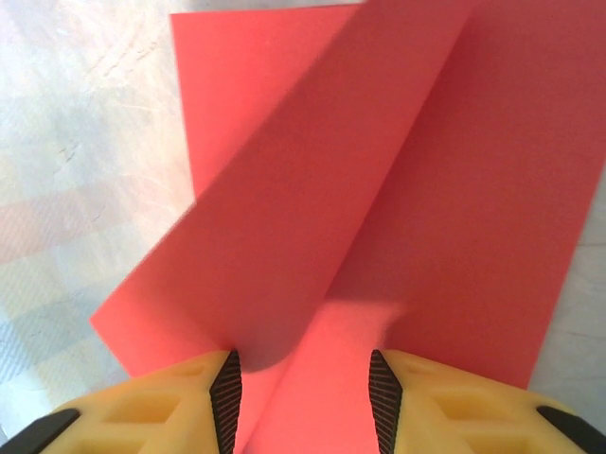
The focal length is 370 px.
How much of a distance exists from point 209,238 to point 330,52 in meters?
0.06

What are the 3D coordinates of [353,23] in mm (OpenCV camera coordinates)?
(11, -40, 72)

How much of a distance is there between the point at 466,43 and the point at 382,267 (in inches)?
1.87

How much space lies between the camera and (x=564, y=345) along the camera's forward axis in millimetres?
71

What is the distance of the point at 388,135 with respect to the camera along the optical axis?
0.07m

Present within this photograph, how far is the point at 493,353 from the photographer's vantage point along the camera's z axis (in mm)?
78

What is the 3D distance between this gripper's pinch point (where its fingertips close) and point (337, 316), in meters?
0.02

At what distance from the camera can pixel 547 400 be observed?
6.4 centimetres

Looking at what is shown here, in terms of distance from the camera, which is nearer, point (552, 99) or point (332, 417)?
point (552, 99)

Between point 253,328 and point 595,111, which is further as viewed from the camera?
point 253,328

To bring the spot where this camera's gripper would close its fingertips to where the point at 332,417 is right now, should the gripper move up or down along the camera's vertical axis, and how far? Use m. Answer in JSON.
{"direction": "down", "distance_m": 0.022}

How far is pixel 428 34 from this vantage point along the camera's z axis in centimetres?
6.6

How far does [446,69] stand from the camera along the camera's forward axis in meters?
0.07

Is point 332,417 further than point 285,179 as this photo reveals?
Yes

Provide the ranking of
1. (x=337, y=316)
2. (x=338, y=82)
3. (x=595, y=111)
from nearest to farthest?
(x=595, y=111) < (x=338, y=82) < (x=337, y=316)

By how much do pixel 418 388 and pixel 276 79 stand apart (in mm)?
72

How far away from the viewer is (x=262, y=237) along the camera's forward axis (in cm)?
10.0

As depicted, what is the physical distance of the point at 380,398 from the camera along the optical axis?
82 mm

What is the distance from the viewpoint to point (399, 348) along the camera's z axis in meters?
0.09

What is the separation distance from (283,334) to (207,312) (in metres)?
0.02

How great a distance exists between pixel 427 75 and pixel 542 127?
21 mm

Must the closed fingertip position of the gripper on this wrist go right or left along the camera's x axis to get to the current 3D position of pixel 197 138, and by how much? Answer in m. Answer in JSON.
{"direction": "left", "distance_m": 0.030}

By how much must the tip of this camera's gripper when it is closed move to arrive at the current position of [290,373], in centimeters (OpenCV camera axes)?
(-0.4, 1.0, 2.2)

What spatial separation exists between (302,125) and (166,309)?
0.07m

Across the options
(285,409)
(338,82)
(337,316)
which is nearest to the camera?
(338,82)

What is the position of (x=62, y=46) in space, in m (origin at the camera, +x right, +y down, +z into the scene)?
(-0.085, -0.065, 0.132)

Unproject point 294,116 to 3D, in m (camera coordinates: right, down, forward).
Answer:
(-0.001, -0.026, 0.085)
